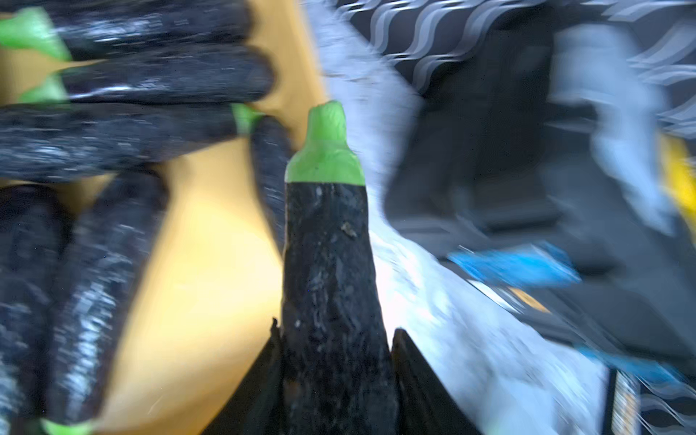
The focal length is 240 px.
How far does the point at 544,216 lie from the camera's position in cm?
15.0

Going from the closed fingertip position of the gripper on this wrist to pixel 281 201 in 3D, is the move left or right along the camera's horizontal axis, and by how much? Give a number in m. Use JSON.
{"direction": "left", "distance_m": 0.049}

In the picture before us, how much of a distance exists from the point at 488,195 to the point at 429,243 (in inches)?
4.16

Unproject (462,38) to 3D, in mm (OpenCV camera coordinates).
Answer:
(143, -185, 288)

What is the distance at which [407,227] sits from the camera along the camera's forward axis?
0.25 m

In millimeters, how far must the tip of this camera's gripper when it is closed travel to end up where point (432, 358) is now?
251

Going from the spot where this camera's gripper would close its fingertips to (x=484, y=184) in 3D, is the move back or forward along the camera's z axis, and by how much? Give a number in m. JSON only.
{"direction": "forward", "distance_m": 0.074}

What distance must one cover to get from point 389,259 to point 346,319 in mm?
216

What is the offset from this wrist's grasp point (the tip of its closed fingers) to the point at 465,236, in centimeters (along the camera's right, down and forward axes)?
(9.9, -2.8, 9.9)

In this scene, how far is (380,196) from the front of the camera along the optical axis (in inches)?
11.25

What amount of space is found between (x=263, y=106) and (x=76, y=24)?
122 mm

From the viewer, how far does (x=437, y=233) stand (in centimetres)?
22.2

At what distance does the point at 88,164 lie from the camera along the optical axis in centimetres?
14.3

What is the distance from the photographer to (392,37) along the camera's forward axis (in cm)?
31.6

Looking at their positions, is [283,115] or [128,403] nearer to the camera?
[128,403]

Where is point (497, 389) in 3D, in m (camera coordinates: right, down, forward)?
(0.213, 0.236, 0.333)

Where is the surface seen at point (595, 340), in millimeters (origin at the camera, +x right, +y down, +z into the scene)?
(283, 142, 272)

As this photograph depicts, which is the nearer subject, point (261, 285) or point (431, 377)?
point (431, 377)

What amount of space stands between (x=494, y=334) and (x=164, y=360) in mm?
391

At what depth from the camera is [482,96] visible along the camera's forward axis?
21.4 cm

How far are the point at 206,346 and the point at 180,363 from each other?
1.8 centimetres

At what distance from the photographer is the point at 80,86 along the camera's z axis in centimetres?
15.2

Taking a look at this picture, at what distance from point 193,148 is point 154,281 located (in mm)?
95

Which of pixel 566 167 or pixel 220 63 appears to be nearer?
pixel 566 167

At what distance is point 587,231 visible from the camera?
14.8cm

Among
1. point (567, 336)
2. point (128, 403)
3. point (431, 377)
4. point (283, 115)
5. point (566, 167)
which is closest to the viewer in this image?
point (431, 377)

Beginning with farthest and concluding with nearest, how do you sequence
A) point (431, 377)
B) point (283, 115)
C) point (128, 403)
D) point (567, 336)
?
point (567, 336) → point (283, 115) → point (128, 403) → point (431, 377)
